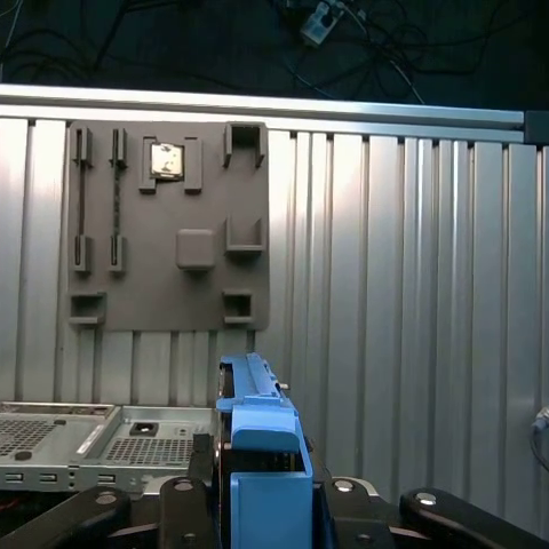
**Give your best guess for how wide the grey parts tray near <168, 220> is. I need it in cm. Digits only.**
20.2

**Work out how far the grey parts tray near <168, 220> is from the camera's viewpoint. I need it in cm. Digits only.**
46.6

